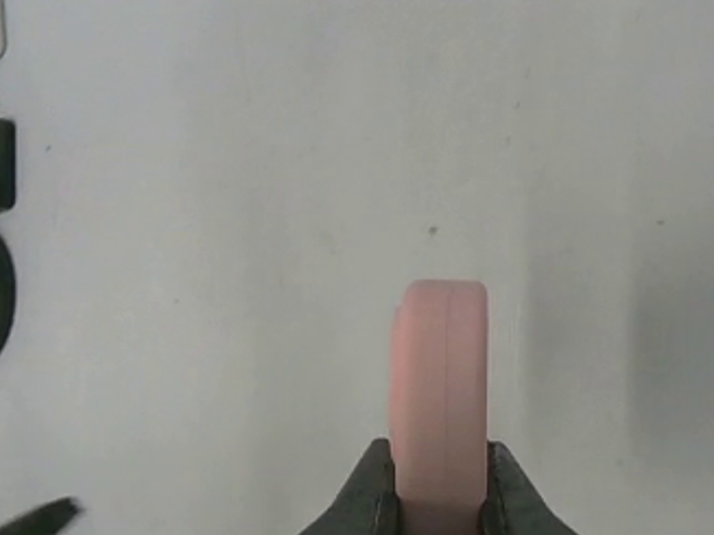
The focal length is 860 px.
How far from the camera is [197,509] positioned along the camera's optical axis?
511 millimetres

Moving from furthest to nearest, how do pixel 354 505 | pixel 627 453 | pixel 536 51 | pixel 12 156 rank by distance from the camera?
1. pixel 12 156
2. pixel 536 51
3. pixel 627 453
4. pixel 354 505

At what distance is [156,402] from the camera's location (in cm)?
54.6

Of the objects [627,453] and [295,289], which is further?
[295,289]

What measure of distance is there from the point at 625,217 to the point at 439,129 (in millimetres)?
110

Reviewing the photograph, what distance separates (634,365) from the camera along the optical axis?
1.123 feet

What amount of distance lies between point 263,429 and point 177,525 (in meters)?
0.095

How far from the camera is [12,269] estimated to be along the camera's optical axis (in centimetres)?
67.5

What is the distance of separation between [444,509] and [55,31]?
2.085 ft

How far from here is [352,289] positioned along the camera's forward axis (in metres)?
0.449

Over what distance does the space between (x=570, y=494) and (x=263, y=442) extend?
19.2cm

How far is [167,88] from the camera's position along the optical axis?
571 mm

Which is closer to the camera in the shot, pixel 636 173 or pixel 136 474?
pixel 636 173

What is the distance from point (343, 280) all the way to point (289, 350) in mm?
53

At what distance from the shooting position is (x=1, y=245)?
683mm

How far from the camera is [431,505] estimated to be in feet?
0.352

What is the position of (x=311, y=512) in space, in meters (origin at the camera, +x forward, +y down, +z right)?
(0.451, 0.131, -0.024)

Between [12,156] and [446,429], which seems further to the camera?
[12,156]

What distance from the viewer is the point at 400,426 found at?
0.360 ft

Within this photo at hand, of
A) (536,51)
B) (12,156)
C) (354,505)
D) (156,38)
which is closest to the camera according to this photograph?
(354,505)

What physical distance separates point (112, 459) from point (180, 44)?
27.0 centimetres

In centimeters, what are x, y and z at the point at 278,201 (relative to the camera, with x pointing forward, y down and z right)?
(49.3, -3.5, -4.3)

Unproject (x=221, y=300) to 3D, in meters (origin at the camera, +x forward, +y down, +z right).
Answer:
(0.515, 0.020, -0.078)
